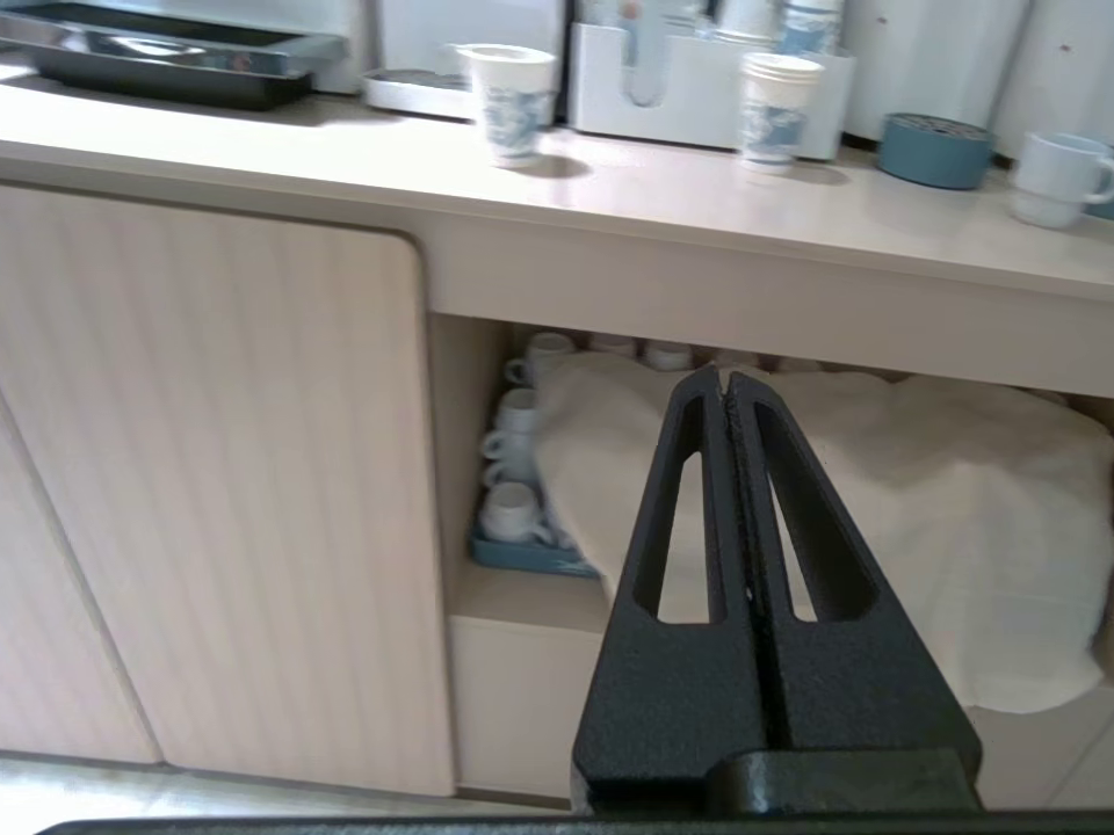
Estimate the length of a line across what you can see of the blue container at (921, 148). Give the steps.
Real size ≈ 11.2 cm
Edges: (882, 139), (990, 164)
Apparent size = √((990 − 882)² + (164 − 139)²) = 111 px
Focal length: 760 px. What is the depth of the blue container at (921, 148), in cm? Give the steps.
Distance from the camera = focal length × real size ÷ apparent size = 760 × 11.2 ÷ 111 = 76.7 cm
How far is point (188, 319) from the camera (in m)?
0.649
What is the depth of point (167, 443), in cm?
72.6
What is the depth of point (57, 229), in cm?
61.0
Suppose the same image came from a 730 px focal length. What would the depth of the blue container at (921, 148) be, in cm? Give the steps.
Distance from the camera = focal length × real size ÷ apparent size = 730 × 11.2 ÷ 111 = 73.7 cm
